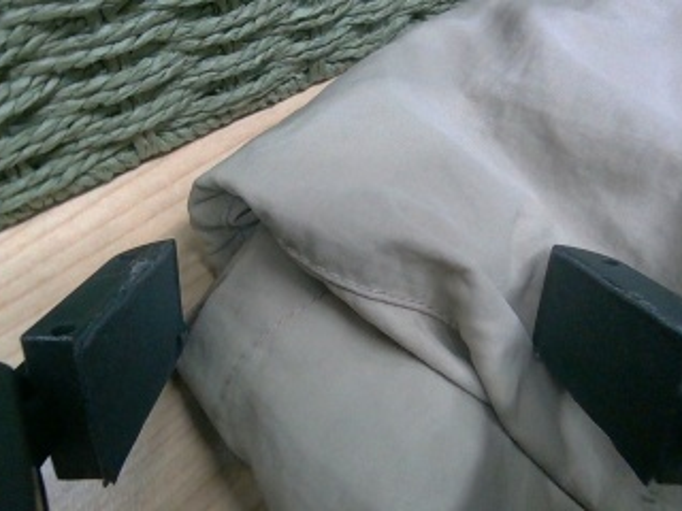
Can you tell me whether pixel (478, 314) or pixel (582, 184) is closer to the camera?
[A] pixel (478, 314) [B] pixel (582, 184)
[A]
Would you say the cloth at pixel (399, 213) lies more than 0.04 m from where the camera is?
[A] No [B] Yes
[B]
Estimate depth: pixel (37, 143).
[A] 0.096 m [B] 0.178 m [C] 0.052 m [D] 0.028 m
[A]
